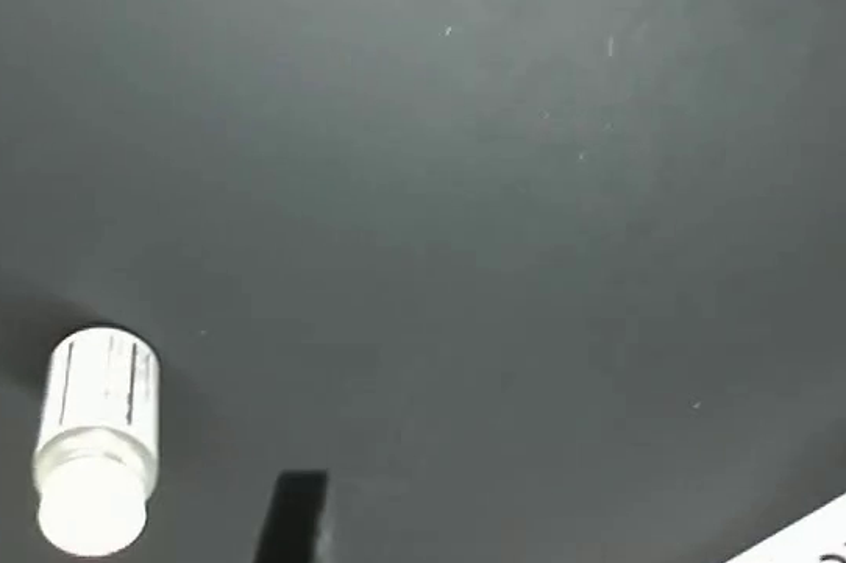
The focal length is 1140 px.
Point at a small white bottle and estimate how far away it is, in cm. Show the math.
Pixel: (95, 429)
Endpoints: (36, 442), (156, 442)
Size in the image = 156 − 36 = 120 px
True size ≈ 4.8 cm
Depth = focal length × true size / size in the image = 1140 × 4.8 / 120 = 45.6 cm
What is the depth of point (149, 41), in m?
0.463
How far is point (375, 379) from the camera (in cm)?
58.3
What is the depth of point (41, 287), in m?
0.518
